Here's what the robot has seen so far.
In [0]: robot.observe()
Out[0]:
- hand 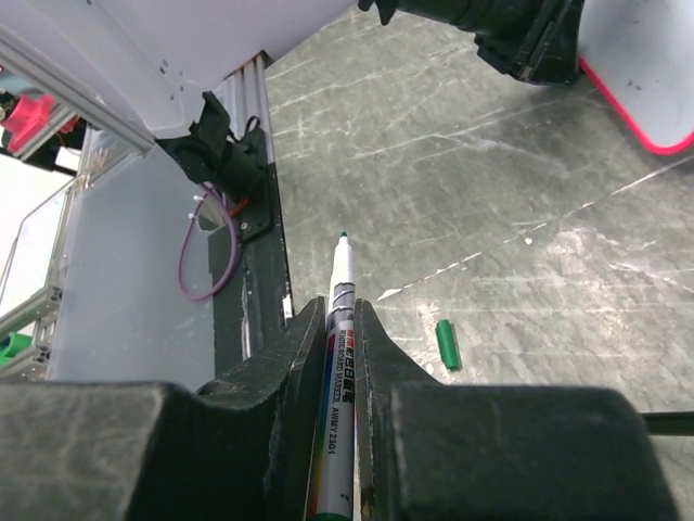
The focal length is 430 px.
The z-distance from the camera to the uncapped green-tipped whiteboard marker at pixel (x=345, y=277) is 16.5 centimetres.
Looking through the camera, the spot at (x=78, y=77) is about 71.0 centimetres away.
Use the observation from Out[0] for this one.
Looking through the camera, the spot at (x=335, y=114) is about 58.9 centimetres away.
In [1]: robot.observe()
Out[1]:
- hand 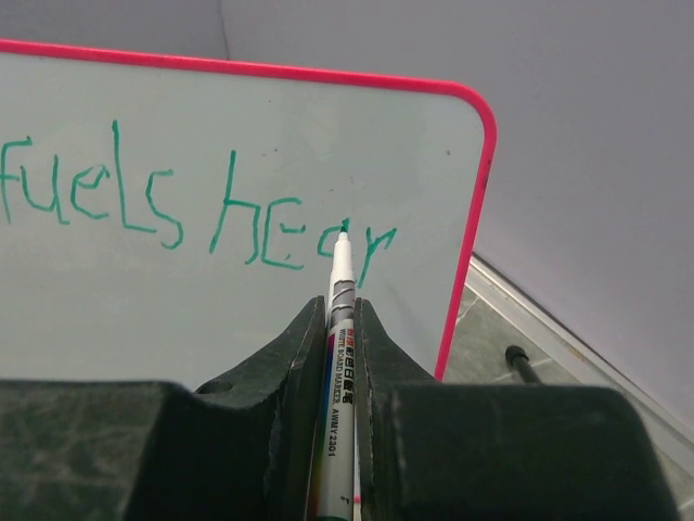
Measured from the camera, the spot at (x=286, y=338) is 10.9 centimetres away.
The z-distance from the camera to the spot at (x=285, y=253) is 23.8 centimetres.
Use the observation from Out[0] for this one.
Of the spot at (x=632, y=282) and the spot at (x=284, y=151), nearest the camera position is the spot at (x=632, y=282).
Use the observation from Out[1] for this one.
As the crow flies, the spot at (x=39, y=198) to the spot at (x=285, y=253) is 14.3 centimetres.
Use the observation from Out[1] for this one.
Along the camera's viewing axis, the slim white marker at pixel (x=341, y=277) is 16.2 centimetres out.
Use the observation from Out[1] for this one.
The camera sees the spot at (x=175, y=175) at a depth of 22.8 centimetres.
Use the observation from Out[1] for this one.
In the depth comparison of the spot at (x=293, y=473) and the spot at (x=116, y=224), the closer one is the spot at (x=293, y=473).
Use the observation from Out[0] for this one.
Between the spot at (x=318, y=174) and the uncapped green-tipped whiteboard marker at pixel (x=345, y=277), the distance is 41.0 centimetres.
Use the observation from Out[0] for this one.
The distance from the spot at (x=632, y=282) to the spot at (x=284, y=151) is 46.3 centimetres.
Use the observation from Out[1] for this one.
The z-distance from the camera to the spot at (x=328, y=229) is 23.1 centimetres.
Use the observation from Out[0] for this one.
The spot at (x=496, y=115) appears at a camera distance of 44.8 centimetres.
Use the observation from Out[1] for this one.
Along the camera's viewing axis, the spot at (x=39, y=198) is 23.8 centimetres out.
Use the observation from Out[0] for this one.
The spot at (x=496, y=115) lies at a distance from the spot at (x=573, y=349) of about 25.3 centimetres.
